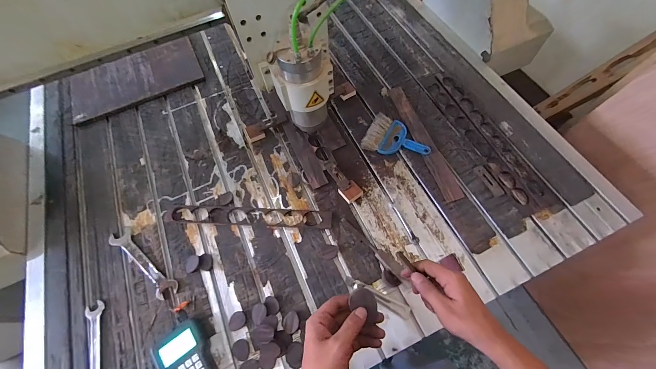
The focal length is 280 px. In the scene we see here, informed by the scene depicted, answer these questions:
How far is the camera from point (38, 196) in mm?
826

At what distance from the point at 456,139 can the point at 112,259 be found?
100.7 centimetres

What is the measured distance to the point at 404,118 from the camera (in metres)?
0.861

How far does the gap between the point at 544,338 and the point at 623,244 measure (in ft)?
1.922

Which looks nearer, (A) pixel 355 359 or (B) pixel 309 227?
(A) pixel 355 359

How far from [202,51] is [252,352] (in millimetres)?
1029

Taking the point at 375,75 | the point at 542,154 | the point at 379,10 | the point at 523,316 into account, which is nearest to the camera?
the point at 542,154

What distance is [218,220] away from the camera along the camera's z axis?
2.480 feet

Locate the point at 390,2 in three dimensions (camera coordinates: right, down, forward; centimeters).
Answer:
(25.2, -73.4, 111.6)

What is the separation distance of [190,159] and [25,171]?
493 millimetres

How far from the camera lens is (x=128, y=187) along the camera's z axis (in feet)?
2.679

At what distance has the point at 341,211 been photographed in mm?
752

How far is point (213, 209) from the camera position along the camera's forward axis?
2.538ft

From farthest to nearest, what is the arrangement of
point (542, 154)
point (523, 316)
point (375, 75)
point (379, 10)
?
1. point (523, 316)
2. point (379, 10)
3. point (375, 75)
4. point (542, 154)

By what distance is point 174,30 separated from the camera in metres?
0.607

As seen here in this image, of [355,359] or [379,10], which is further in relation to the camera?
[379,10]

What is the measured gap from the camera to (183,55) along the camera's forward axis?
1.040 m

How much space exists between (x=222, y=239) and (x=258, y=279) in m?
0.148

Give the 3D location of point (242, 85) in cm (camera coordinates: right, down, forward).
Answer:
(-30.1, -34.8, 96.6)

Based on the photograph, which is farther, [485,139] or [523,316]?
[523,316]

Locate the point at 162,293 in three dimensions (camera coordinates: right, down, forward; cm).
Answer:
(-40.4, 26.7, 67.4)

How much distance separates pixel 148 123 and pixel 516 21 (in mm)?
1237

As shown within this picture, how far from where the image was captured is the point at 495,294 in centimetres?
64.6
